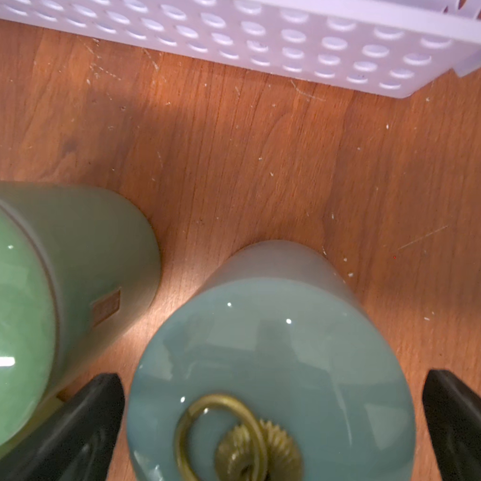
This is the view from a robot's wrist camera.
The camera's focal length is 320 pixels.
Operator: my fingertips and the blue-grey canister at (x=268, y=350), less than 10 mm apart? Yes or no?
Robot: no
